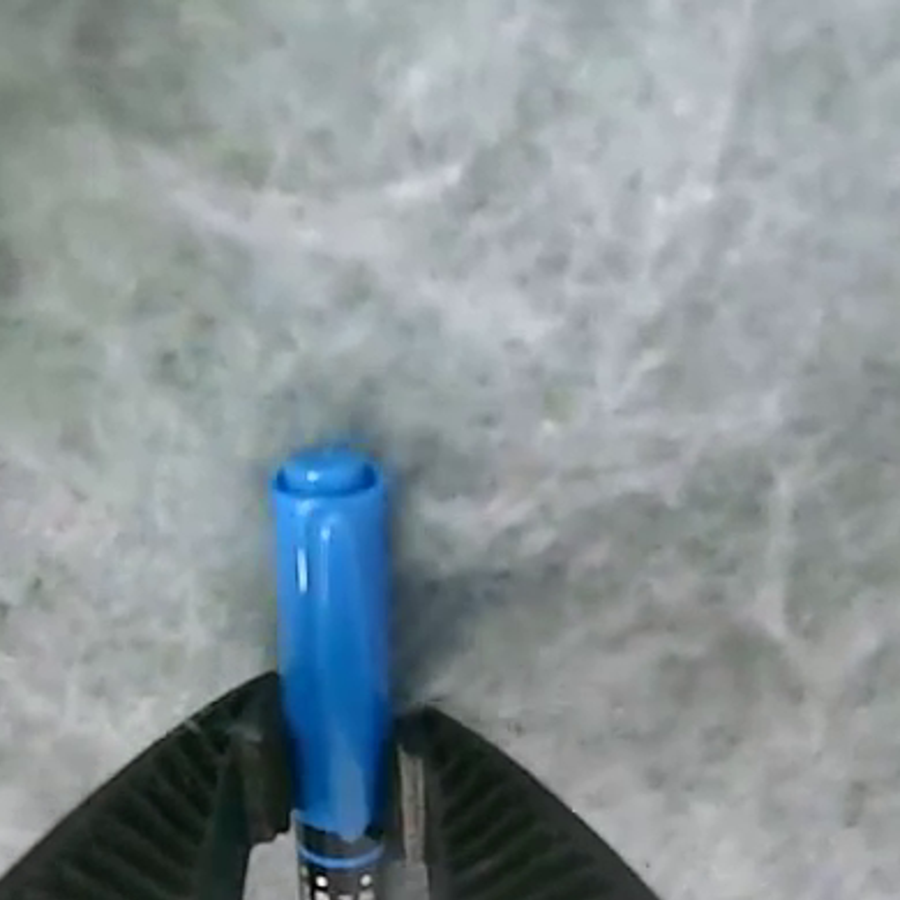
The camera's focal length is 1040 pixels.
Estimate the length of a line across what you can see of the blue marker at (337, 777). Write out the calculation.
Real size ≈ 1.1 cm
Opposite edges: (294, 779), (389, 776)
Size in pixels = √((389 − 294)² + (779 − 776)²) = 95 px
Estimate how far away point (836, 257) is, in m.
0.098
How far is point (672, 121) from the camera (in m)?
0.093
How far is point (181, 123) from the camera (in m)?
0.094
